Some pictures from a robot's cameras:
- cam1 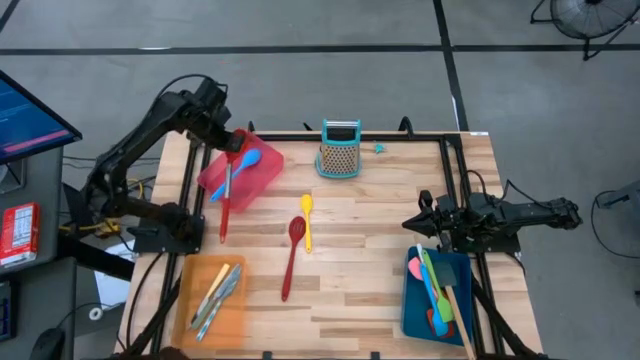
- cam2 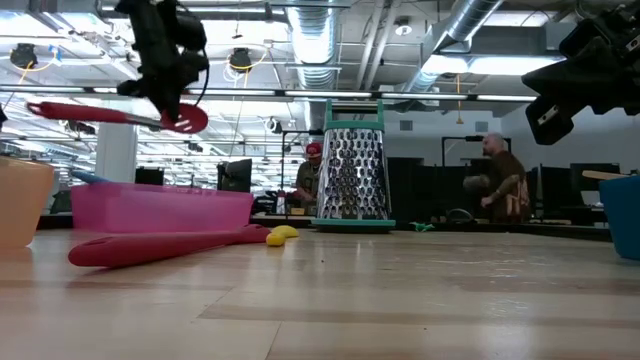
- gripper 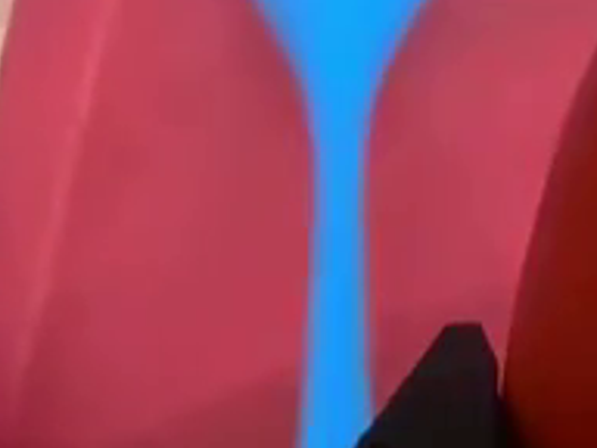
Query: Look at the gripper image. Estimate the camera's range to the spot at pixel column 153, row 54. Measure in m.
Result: 0.276 m
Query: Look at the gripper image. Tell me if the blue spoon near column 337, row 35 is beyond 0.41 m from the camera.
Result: No
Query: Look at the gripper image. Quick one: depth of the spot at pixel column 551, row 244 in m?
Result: 0.083 m
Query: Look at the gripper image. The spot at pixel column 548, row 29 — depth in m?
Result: 0.281 m
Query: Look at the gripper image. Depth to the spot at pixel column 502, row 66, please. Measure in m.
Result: 0.282 m
